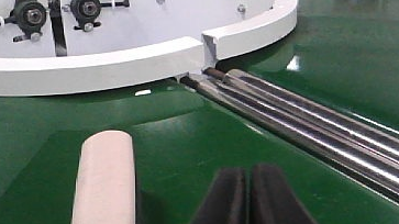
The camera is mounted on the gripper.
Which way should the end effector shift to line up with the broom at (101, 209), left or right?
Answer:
left
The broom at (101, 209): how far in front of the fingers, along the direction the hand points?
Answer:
17 centimetres
